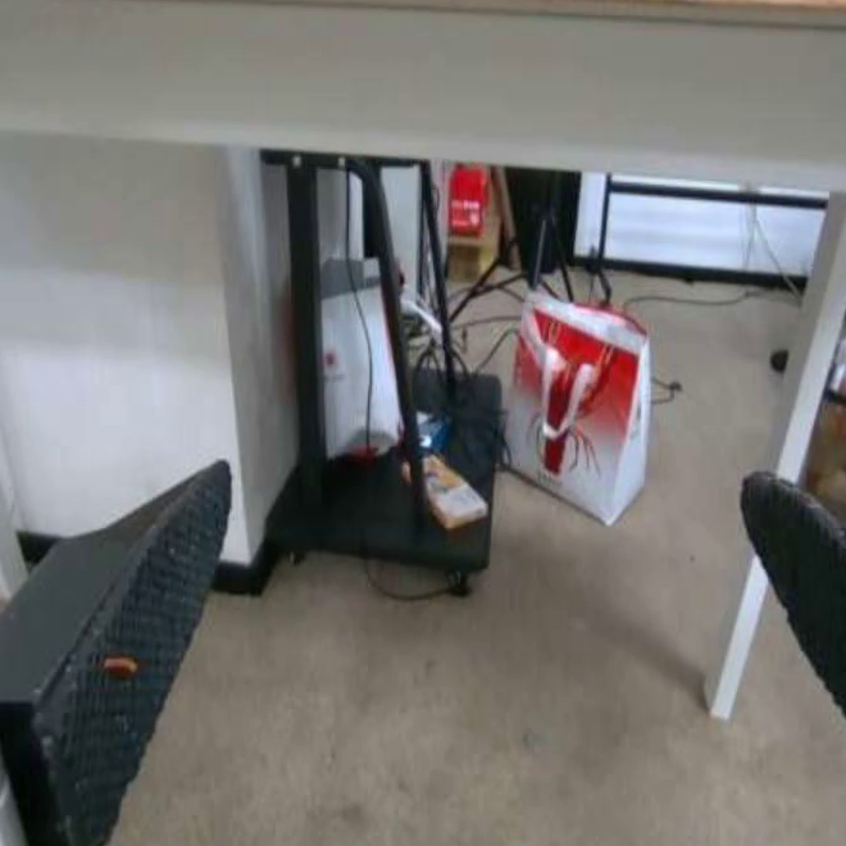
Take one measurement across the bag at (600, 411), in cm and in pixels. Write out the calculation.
True size ≈ 31.1 cm
Opposite edges: (511, 400), (649, 418)
Apparent size = √((649 - 511)² + (418 - 400)²) = 139 px
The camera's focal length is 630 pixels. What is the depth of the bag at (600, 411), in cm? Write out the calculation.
Depth = focal length · true size / apparent size = 630 · 31.1 / 139 = 141.0 cm
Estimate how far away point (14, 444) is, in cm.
109.8
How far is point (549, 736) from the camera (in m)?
0.941
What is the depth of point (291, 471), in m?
1.257
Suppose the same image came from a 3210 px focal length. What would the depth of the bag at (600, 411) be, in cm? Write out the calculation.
Depth = focal length · true size / apparent size = 3210 · 31.1 / 139 = 718.2 cm
